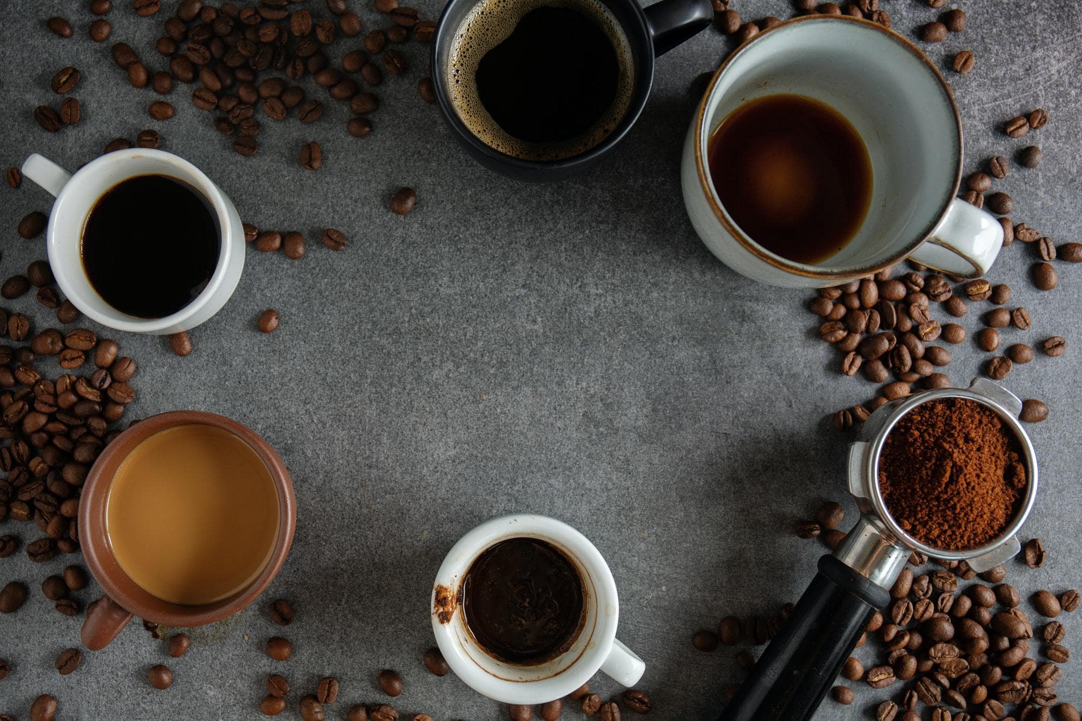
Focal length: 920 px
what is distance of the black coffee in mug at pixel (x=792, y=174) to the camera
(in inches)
About 15.1 inches

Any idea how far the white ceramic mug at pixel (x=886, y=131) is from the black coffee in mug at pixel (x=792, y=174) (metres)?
About 0.040 metres

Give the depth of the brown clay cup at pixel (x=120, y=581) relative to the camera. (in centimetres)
About 35.0 centimetres

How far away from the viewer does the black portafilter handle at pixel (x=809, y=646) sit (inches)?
About 14.6 inches

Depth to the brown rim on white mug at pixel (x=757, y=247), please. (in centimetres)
About 33.3 centimetres

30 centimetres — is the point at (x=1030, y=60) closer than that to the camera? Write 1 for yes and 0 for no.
0

